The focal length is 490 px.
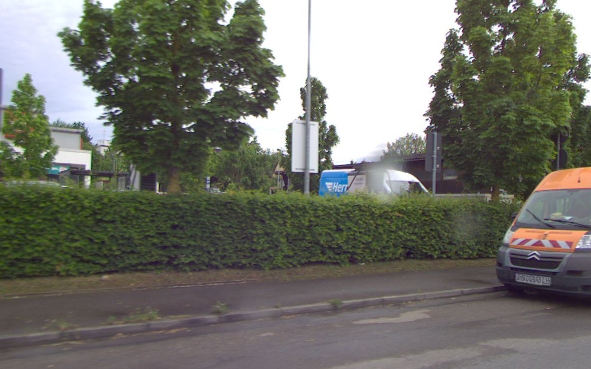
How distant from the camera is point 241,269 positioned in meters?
9.89

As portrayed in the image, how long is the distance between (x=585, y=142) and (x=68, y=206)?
1887cm

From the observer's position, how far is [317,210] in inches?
435

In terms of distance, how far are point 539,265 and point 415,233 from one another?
418 cm

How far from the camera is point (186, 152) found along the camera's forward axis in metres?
9.72

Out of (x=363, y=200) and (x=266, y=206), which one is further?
(x=363, y=200)

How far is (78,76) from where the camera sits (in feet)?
28.8

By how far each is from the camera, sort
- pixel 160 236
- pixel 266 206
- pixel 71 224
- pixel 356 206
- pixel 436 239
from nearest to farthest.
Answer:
pixel 71 224 → pixel 160 236 → pixel 266 206 → pixel 356 206 → pixel 436 239

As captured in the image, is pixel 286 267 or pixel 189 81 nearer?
pixel 189 81

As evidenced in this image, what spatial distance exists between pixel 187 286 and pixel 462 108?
957cm

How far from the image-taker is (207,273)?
370 inches

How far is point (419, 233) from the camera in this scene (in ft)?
42.4

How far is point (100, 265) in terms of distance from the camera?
8.79m

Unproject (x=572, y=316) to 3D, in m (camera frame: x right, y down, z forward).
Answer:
(4.12, 1.90, 7.49)

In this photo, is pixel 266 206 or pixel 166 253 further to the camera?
pixel 266 206

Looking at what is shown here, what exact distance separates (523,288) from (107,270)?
8145 mm

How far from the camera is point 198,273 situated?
9320 millimetres

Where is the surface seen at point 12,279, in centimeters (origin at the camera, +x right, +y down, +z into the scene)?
(-460, 147, 778)

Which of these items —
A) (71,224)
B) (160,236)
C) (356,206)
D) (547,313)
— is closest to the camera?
(547,313)

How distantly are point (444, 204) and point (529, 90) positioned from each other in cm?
453

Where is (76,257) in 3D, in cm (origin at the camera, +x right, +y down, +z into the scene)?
(-391, 125, 858)

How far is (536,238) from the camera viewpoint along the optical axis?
9.00m

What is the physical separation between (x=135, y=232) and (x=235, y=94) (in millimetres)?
3018
